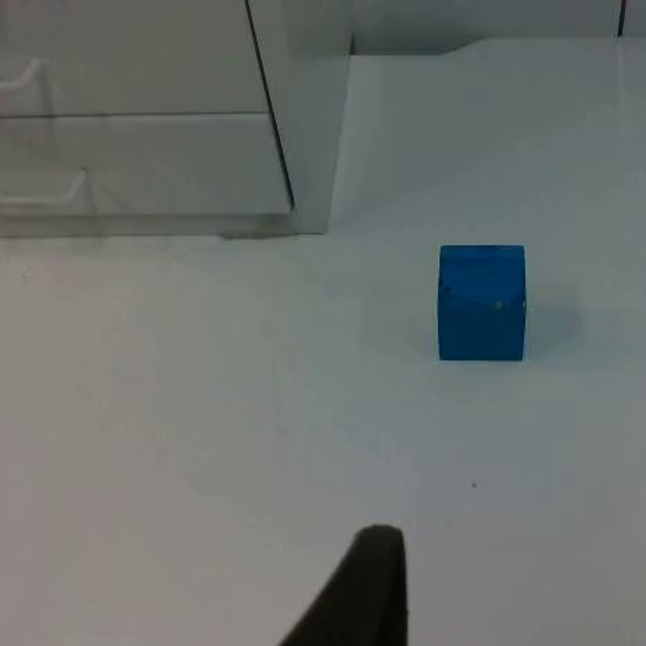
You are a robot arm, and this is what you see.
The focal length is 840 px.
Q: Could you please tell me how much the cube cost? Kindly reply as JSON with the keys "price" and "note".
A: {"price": null, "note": "The price can't be told from the photo."}
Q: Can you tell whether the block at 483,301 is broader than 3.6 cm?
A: yes
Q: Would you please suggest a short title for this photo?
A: Lone Block Near the Drawers
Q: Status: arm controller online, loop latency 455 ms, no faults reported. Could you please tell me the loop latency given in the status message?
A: 455 ms
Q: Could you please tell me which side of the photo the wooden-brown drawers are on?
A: Left, but they're grey or white.
